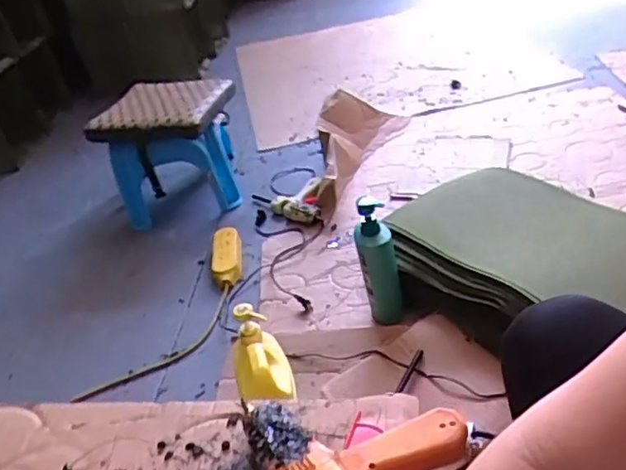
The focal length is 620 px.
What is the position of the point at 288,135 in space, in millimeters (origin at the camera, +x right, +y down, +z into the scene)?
(-71, -308, 1961)

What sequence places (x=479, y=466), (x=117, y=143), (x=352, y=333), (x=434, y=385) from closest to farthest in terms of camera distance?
(x=479, y=466), (x=434, y=385), (x=352, y=333), (x=117, y=143)

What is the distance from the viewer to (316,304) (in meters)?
1.24

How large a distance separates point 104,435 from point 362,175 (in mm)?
1106

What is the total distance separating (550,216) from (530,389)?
25.25 inches

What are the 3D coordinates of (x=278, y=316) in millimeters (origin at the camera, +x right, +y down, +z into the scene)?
(-65, 160, 1229)

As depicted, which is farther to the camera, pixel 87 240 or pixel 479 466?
pixel 87 240

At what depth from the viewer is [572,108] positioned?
67.37 inches

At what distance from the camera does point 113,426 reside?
633mm

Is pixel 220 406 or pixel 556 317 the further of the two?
pixel 220 406

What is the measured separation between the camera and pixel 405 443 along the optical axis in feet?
1.68

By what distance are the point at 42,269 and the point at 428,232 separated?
944mm

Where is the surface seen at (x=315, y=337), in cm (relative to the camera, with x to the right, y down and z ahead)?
(0.5, 18.6, 112.1)

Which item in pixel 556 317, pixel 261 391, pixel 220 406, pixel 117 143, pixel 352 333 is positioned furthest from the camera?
pixel 117 143

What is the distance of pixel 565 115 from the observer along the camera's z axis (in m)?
1.69

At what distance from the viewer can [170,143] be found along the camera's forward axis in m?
1.48

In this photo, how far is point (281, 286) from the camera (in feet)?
4.31

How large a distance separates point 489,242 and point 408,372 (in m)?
0.27

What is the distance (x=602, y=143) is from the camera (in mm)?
1550

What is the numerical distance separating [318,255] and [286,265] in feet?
0.24

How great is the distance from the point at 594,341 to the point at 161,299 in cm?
100.9

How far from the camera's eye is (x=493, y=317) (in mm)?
974

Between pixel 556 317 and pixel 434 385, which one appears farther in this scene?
pixel 434 385
